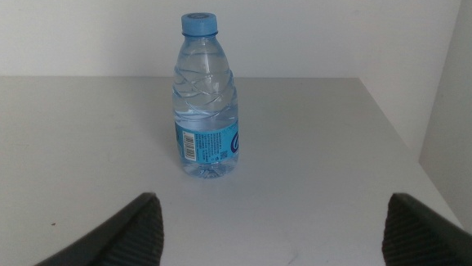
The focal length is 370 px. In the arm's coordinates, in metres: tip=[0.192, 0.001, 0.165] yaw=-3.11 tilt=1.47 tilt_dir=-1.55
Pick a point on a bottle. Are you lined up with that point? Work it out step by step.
Bottle: at (204, 90)
Going straight down, the gripper lands: below the picture
Gap right in the picture ~ -0.055 m
Gap up in the picture ~ 0.234 m
Picture right, in the arm's axes = (cos(yaw), sin(yaw)) = (cos(-3.11), sin(-3.11)) = (-1.000, -0.032)
Picture up, in the arm's axes = (-sin(yaw), cos(yaw)) = (0.032, -1.000)
Move = gap right * picture right + gap up * picture up = -0.055 * (-1.000, -0.032) + 0.234 * (0.032, -1.000) = (0.062, -0.232) m
Target = tip + move = (0.192, 0.001) + (0.062, -0.232) = (0.254, -0.231) m
Length of the move = sqrt(0.062**2 + (-0.232)**2) = 0.240 m
Lined up (within 0.02 m)? 0.240 >= 0.02, so no
